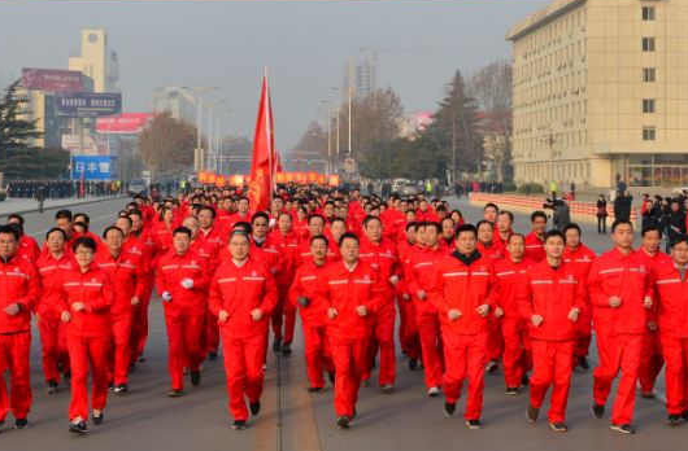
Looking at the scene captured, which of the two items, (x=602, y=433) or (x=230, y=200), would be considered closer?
(x=602, y=433)

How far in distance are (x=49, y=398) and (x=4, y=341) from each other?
166cm

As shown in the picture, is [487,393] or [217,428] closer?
[217,428]

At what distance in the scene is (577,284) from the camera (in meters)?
9.02

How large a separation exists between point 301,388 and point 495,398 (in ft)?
5.65

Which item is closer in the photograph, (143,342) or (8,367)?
(8,367)

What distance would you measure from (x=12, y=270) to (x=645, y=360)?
5234 millimetres

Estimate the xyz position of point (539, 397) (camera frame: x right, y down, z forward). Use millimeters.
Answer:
(1466, 1291, 8904)

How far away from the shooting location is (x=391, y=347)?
1037 cm

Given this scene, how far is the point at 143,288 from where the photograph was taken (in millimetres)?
11321

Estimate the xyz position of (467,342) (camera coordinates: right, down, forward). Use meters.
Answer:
(0.94, 0.89, 8.91)

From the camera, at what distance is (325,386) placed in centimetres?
1059

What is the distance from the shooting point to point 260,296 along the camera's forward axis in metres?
8.98

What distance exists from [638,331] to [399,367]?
11.9 feet

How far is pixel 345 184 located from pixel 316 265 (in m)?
58.0

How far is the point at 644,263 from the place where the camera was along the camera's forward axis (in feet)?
29.8

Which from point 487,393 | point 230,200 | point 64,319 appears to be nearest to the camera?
point 64,319

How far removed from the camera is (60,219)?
12142 mm

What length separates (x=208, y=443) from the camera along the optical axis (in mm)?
8144

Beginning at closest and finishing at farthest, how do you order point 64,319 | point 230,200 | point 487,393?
point 64,319, point 487,393, point 230,200

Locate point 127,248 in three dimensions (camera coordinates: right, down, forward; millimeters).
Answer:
(-2142, 226, 11434)

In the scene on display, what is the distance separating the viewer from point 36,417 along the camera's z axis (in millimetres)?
9115

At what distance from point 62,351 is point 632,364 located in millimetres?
5311
